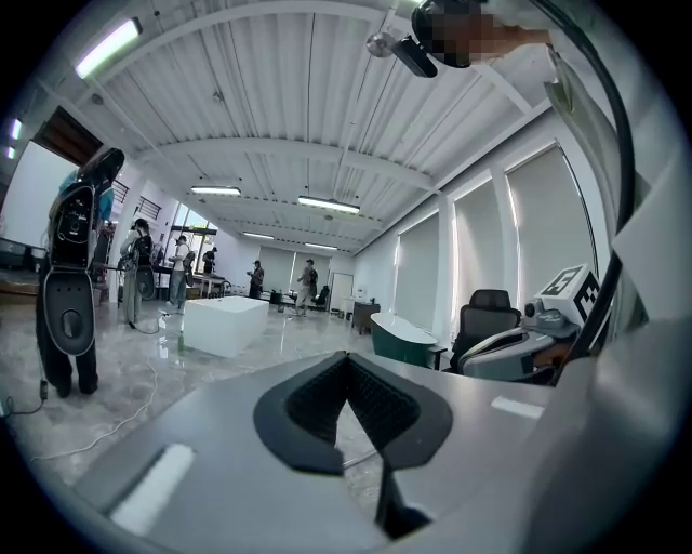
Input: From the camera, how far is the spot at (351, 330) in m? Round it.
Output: I'd say 4.2 metres.
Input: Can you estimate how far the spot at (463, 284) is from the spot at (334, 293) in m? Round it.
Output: Looks like 3.5 metres.
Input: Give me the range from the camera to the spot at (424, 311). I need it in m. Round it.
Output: I'd estimate 2.7 metres.
